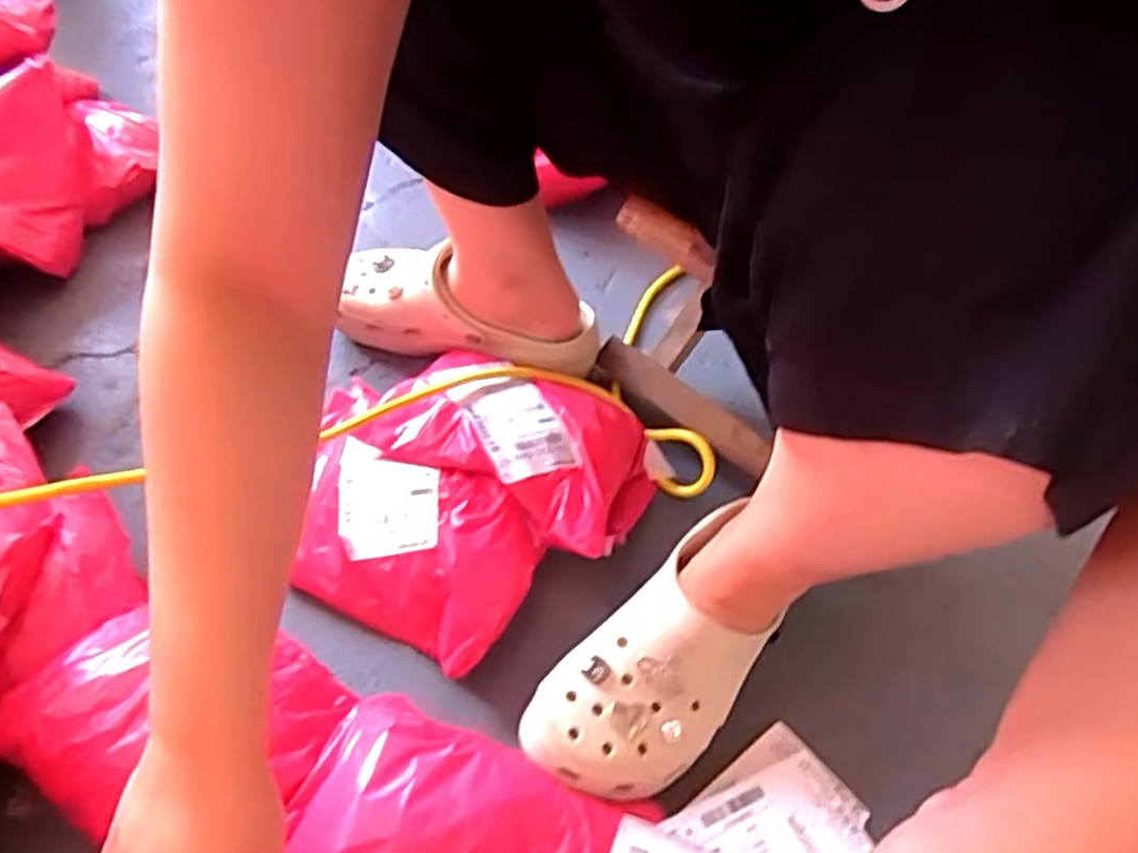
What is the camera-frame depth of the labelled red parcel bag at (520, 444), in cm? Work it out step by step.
Opposite edges: (377, 394), (624, 539)
Real span across the view ≈ 23.4 cm
Span in pixels = √((624 - 377)² + (539 - 394)²) = 286 px
Focal length ≈ 780 px
Depth = focal length · real span / span in pixels = 780 · 23.4 / 286 = 63.8 cm
